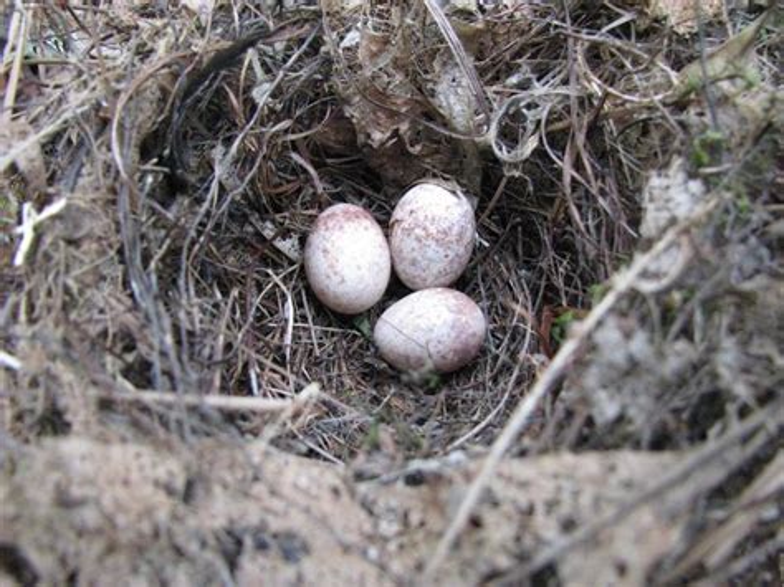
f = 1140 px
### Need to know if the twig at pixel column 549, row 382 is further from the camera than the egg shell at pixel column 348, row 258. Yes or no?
no

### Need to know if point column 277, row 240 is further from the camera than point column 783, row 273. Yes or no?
yes

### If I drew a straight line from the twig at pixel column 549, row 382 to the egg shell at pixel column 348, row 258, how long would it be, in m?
0.055 m

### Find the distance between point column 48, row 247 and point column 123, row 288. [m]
0.012 m

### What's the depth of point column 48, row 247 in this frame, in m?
0.156 m

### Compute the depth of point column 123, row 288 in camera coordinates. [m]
0.161 m

